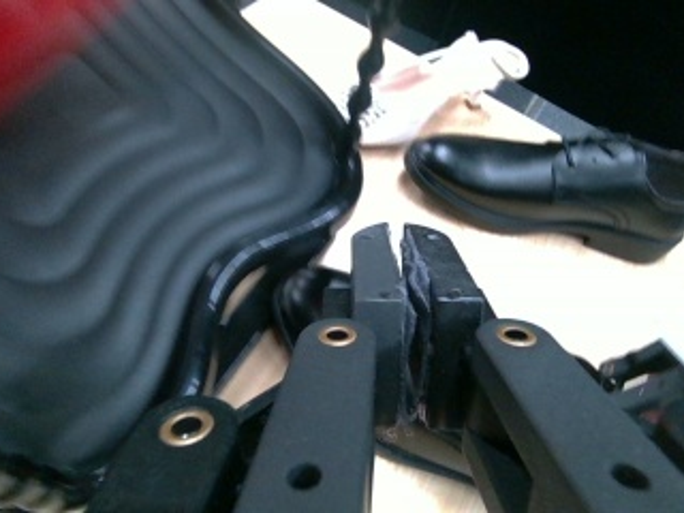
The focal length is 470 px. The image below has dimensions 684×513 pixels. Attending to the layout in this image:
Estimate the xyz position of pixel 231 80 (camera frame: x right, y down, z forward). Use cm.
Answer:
(-7.2, -11.5, 30.4)

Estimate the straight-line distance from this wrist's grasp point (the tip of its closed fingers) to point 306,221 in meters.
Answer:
0.173

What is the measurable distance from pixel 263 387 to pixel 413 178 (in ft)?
0.765

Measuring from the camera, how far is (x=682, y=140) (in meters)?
1.173

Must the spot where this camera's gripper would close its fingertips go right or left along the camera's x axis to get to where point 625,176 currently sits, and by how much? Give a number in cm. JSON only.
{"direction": "right", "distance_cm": 23.3}

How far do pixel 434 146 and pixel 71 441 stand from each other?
0.354 meters

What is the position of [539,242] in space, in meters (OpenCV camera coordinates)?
(0.195, -0.014, 0.452)

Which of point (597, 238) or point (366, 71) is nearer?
point (366, 71)

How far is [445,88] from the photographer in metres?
0.478

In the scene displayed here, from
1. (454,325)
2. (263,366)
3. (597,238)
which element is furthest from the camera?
(597,238)

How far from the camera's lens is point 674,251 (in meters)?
0.482

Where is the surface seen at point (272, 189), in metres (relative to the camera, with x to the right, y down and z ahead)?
(-0.043, -0.042, 0.292)

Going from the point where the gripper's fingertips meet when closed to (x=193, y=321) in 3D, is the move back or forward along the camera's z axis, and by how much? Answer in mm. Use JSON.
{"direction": "forward", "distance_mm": 123}

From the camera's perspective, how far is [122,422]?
20.6cm

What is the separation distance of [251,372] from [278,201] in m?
0.131

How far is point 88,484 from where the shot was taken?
0.633 feet

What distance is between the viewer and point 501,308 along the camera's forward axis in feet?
1.329

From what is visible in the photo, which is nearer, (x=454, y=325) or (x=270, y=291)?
(x=454, y=325)

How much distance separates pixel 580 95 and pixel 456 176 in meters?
1.208

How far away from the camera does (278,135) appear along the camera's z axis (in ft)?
1.018

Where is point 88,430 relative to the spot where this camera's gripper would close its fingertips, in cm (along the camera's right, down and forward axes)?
(-12.1, 7.3, 8.8)

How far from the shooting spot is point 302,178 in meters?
0.303

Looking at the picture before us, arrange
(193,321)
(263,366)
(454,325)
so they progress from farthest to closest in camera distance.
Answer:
(263,366) → (193,321) → (454,325)

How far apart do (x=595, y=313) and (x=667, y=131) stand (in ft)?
3.511

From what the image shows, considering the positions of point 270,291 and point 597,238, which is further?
point 597,238

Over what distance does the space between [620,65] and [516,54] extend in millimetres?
993

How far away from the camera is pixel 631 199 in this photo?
0.402 m
